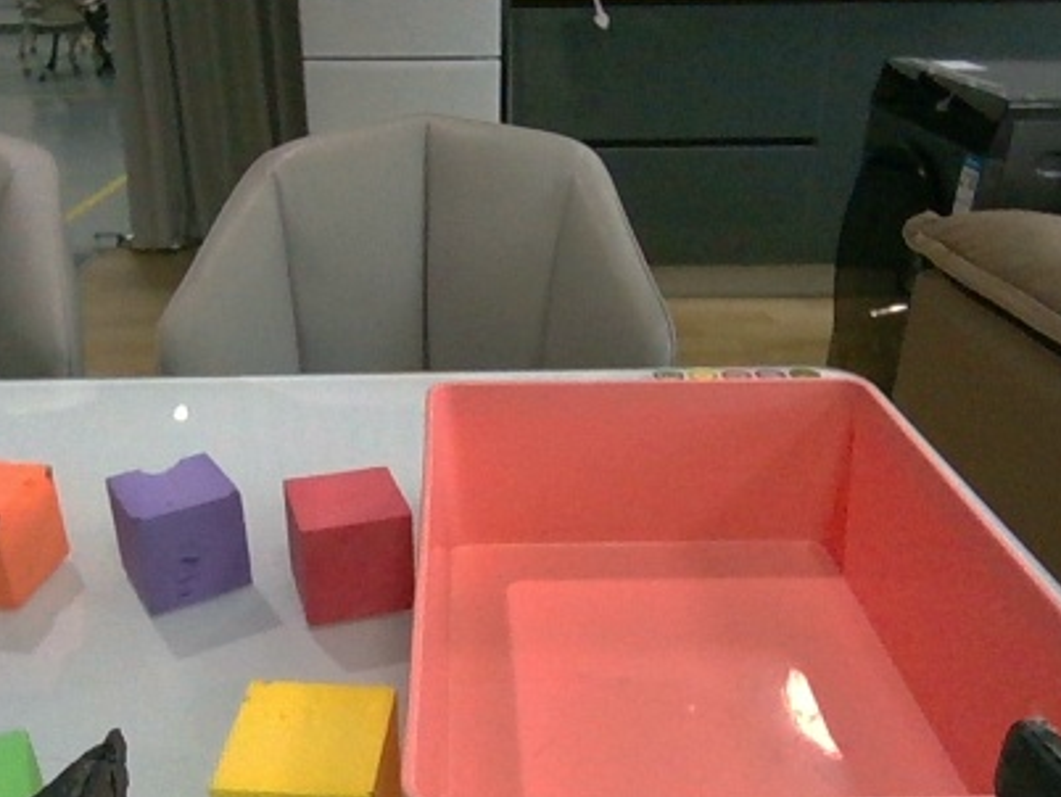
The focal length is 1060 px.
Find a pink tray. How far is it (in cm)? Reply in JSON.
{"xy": [735, 647], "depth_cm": 54.1}
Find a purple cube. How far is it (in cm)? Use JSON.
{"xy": [183, 547], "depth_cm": 56.8}
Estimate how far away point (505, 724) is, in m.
0.495
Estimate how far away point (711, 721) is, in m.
0.494
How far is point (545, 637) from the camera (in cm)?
55.4
